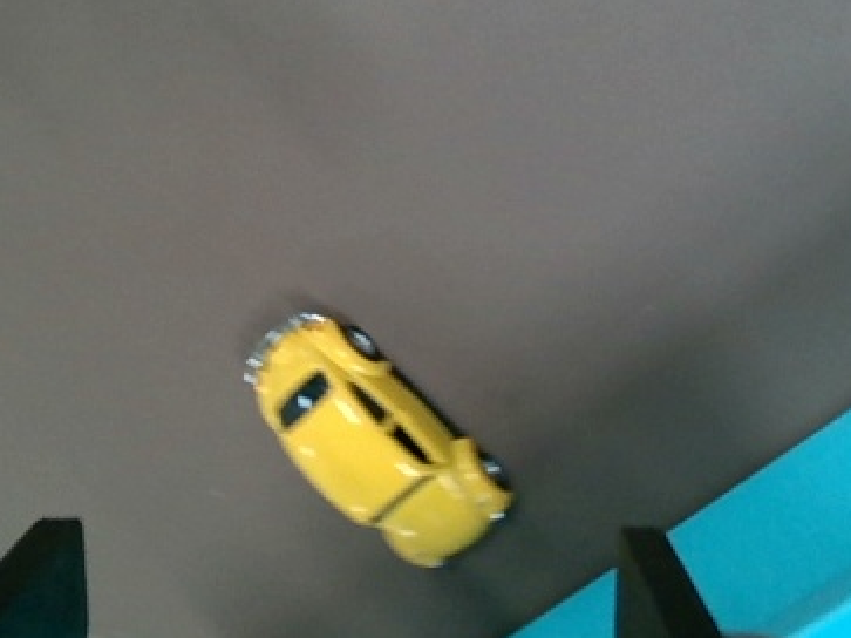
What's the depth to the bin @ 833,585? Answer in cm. 24.7cm
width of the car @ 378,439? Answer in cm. 5.2cm
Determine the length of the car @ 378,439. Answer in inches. 4.3in
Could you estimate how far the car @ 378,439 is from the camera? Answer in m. 0.319m
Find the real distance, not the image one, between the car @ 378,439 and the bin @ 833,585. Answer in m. 0.149m
